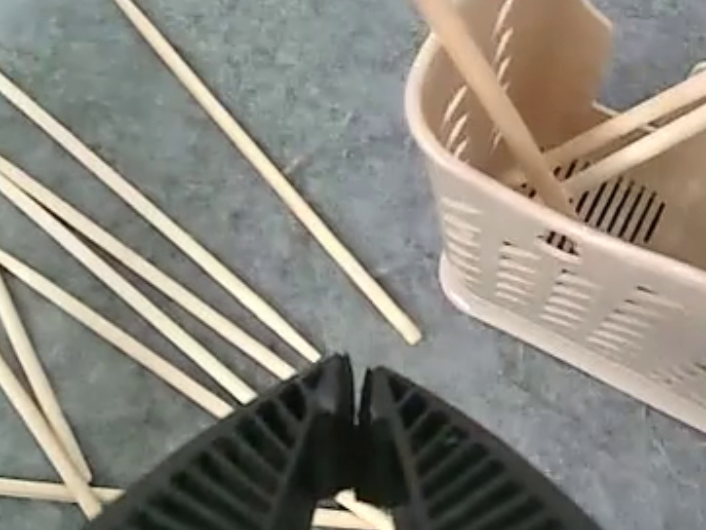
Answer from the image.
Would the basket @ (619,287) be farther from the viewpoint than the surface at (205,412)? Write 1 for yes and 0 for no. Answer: 0
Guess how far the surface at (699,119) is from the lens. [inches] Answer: The camera is 7.6 inches from the surface at (699,119).
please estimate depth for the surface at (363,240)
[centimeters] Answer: The camera is 33.2 centimeters from the surface at (363,240).
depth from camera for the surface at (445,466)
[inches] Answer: That's 4.2 inches.
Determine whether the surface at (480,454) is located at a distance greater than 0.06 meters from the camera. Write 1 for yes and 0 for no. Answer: 1
